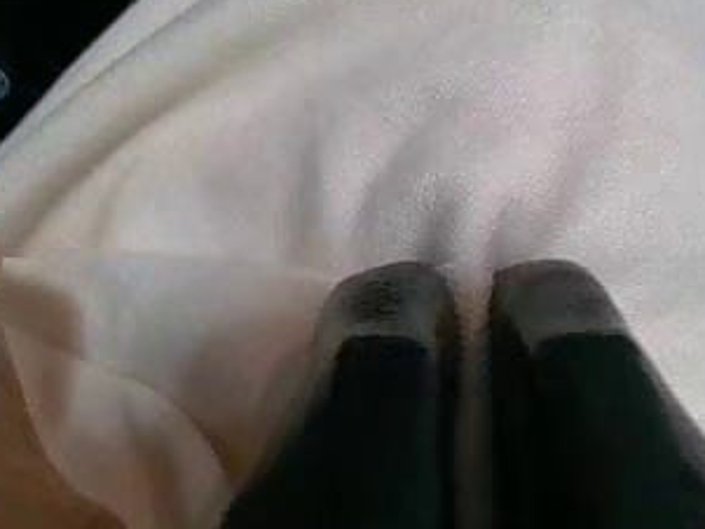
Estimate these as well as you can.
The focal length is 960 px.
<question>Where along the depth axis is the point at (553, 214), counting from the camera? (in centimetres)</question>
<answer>11.3 centimeters</answer>
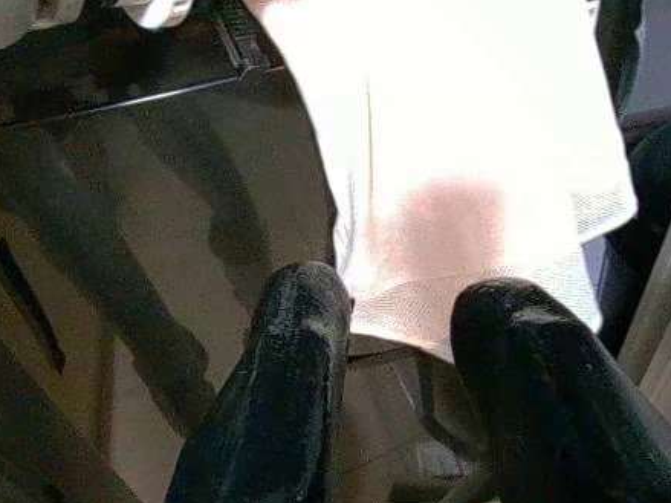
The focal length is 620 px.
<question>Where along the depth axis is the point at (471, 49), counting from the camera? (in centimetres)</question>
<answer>33.7 centimeters</answer>
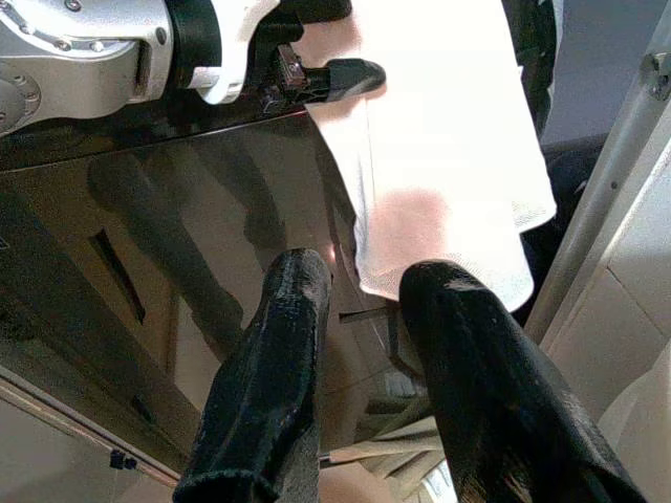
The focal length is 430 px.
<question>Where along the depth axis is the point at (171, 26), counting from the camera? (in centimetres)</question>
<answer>18.5 centimeters</answer>
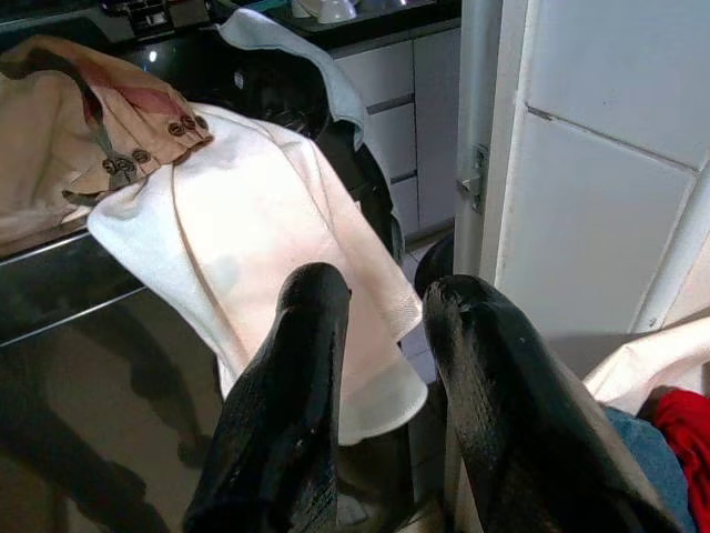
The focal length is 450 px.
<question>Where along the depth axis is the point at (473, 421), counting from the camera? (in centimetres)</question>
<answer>7.2 centimeters</answer>
